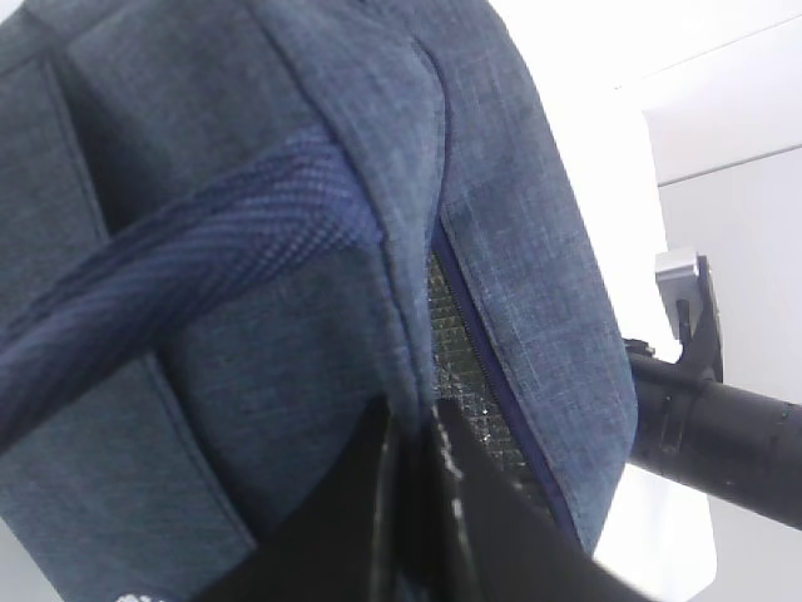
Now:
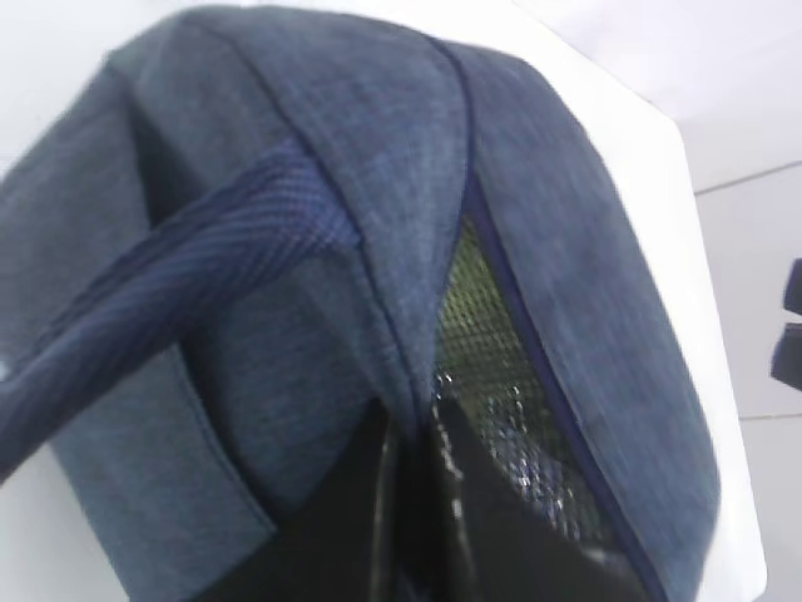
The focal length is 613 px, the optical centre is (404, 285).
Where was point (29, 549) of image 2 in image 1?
out of view
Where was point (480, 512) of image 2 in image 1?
on the gripper
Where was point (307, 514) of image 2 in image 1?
on the gripper
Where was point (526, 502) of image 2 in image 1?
on the gripper
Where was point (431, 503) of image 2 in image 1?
on the gripper
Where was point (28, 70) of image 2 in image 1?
out of view
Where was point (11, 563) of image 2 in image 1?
out of view
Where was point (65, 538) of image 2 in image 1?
out of view
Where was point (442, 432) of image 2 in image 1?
on the gripper
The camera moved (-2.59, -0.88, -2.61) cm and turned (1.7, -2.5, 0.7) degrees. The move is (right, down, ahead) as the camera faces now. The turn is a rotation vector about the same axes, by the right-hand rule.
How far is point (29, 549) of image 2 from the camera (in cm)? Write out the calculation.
In image 1: out of view, so can't triangulate
Depth by eye ≈ 17.1 cm
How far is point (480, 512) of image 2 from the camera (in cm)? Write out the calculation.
In image 1: it moves with the camera, so can't triangulate
Depth by eye ≈ 7.8 cm
